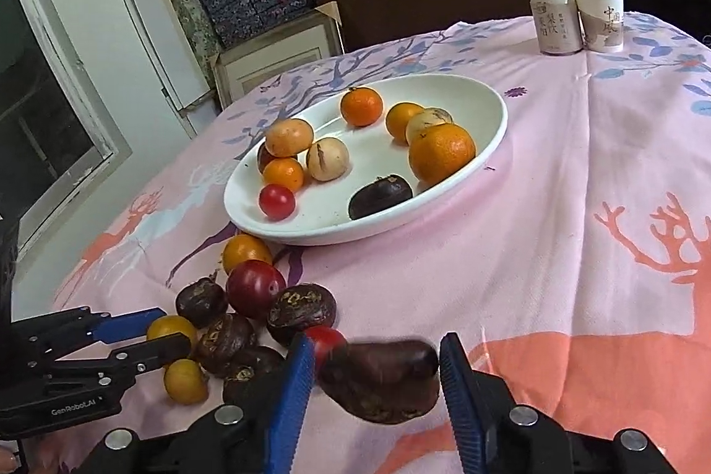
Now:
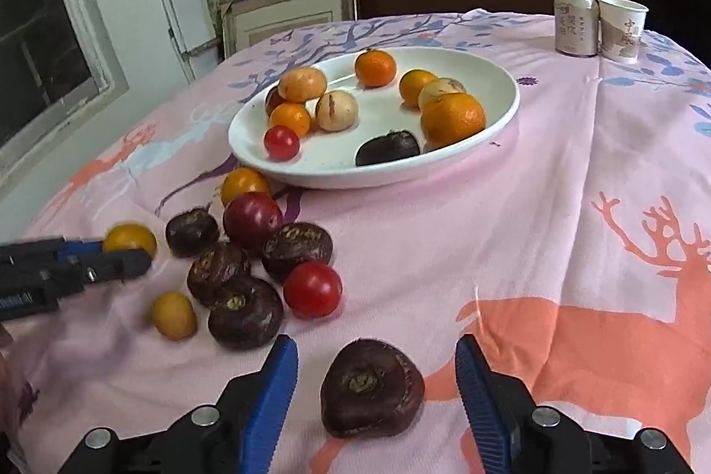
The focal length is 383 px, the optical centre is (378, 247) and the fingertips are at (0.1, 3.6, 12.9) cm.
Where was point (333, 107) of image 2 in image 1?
[322, 157]
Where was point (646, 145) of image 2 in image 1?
[644, 139]
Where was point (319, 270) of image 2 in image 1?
[324, 333]
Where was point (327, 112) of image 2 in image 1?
[317, 163]
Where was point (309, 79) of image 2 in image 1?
[294, 132]
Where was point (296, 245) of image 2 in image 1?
[298, 311]
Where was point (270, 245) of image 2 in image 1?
[273, 314]
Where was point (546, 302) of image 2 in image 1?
[556, 336]
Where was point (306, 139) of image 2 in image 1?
[301, 193]
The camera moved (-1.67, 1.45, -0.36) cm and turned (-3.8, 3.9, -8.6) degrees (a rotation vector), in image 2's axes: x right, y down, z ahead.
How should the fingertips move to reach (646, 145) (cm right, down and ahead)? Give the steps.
In image 1: (644, 139)
Lens distortion: too large to triangulate
Estimated depth ≈ 24.3 cm
Right of the camera ≈ 21.5 cm
Down from the camera ≈ -8.2 cm
Offset = (right, down, depth) - fingertips = (21.5, -8.2, 24.3) - (0.1, 3.6, 12.9) = (21.4, -11.8, 11.4) cm
Between the fingers? no
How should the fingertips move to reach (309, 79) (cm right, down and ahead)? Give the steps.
In image 1: (294, 132)
Lens distortion: too large to triangulate
Estimated depth ≈ 30.0 cm
Right of the camera ≈ -5.9 cm
Down from the camera ≈ -14.3 cm
Offset = (right, down, depth) - fingertips = (-5.9, -14.3, 30.0) - (0.1, 3.6, 12.9) = (-6.0, -17.9, 17.1) cm
Between the fingers? no
